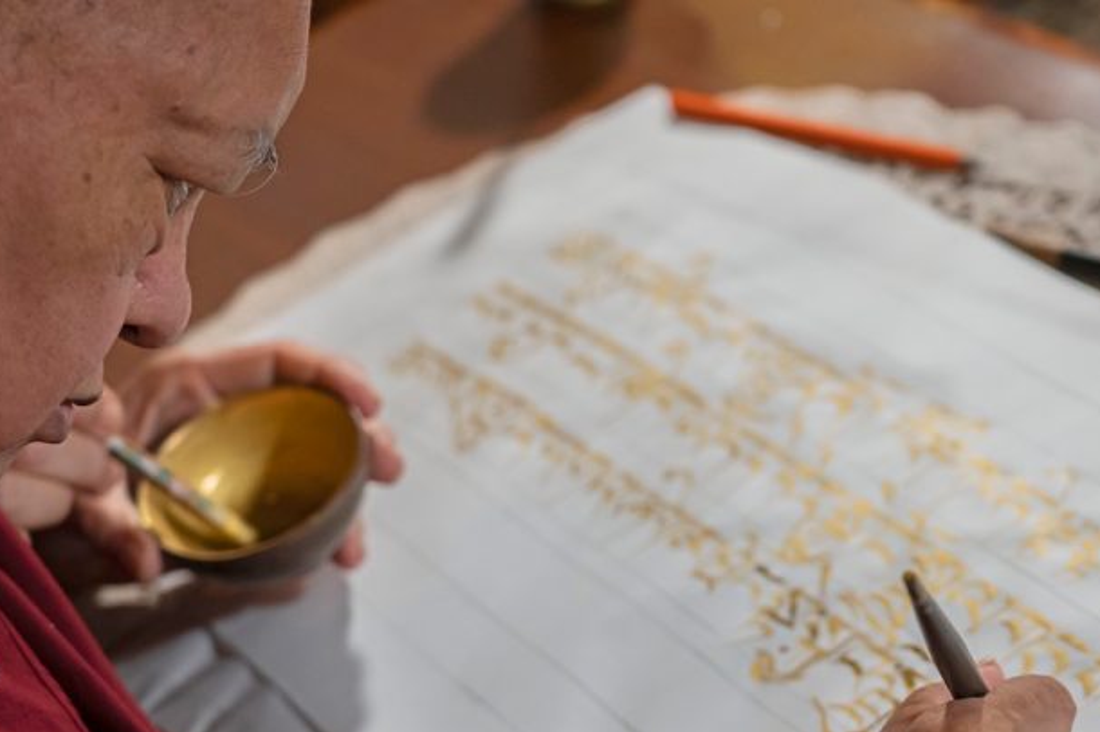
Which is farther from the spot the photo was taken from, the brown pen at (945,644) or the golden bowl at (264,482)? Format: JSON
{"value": "golden bowl"}

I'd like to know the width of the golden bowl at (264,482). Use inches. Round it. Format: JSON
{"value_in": 4}

